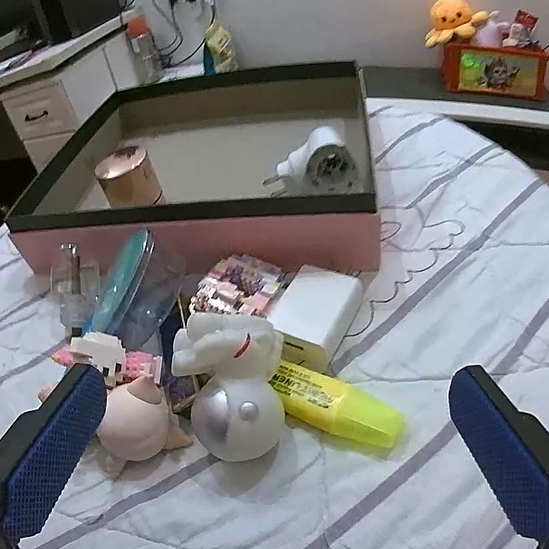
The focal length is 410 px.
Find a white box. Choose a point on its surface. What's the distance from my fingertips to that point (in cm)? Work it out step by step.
Where the fingertips would meet: pixel (278, 366), depth ≈ 12.9 cm
White box: pixel (317, 306), depth ≈ 22.3 cm
Forward = object depth − fingertip depth = 22.3 − 12.9 = 9.4 cm
Right of the fingertips ≈ 2.2 cm
Down from the fingertips ≈ -0.7 cm
Distance = √(forward² + right² + down²) = √(9.4² + 2.2² + (-0.7)²) = 9.7 cm
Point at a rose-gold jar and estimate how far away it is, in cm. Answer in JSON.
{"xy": [130, 176], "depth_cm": 29.5}
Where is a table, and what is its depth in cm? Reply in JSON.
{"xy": [450, 329], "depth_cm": 21.5}
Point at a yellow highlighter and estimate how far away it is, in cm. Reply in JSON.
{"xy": [340, 403], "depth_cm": 18.5}
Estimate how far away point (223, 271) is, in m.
0.25
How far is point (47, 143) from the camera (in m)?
1.21
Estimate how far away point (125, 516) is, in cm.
16.4
